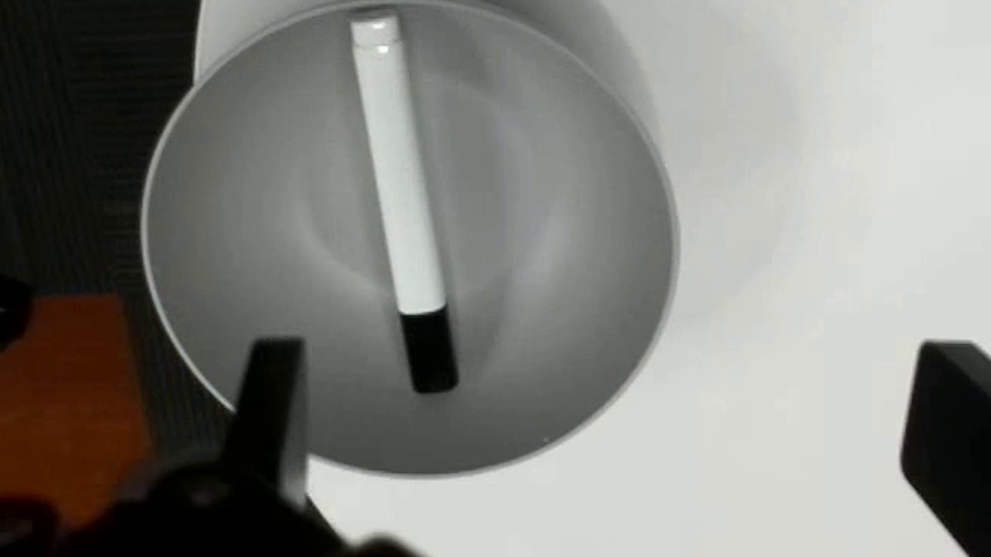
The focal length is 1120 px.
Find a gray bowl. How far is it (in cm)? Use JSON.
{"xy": [544, 171], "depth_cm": 41.0}
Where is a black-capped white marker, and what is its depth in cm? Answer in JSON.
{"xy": [408, 288], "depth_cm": 40.5}
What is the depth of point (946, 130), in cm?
38.9
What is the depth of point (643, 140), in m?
0.334
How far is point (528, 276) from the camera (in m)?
0.428
